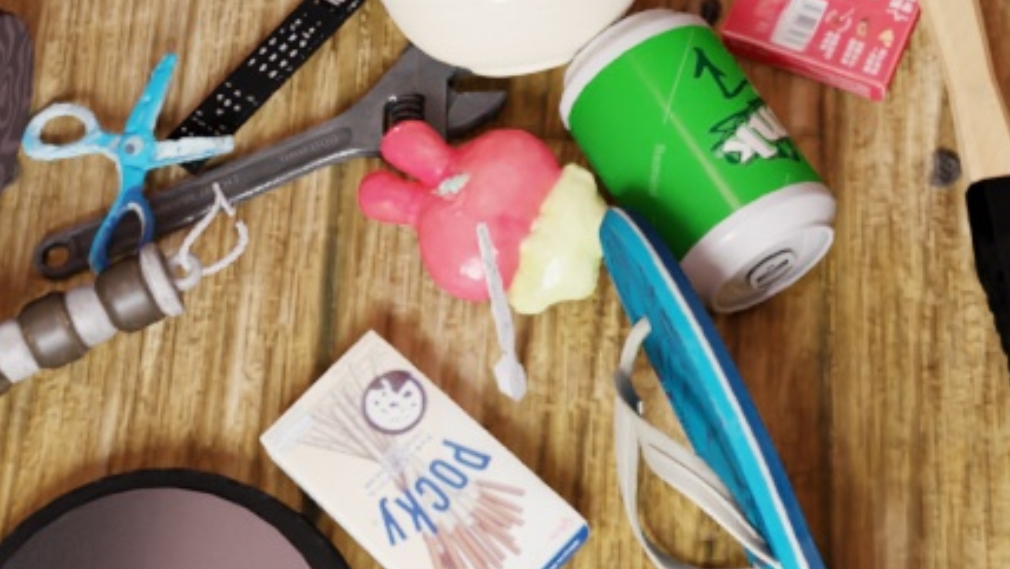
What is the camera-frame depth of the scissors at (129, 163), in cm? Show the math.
Edge pixels: (21, 149), (177, 57)
Actual span parallel to the image plane ≈ 9.8 cm
Apparent span = √((177 − 21)² + (149 − 57)²) = 181 px
Focal length ≈ 2170 px
Depth = focal length × actual span ÷ apparent span = 2170 × 9.8 ÷ 181 = 117.5 cm
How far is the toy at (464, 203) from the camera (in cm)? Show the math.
Edge pixels: (359, 206), (606, 206)
Actual span parallel to the image plane ≈ 12.7 cm
Apparent span = 606 − 359 = 247 px
Depth = focal length × actual span ÷ apparent span = 2170 × 12.7 ÷ 247 = 111.6 cm
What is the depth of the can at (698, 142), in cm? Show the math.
Edge pixels: (603, 31), (788, 288)
Actual span parallel to the image plane ≈ 15.7 cm
Apparent span = √((788 − 603)² + (288 − 31)²) = 317 px
Depth = focal length × actual span ÷ apparent span = 2170 × 15.7 ÷ 317 = 107.5 cm
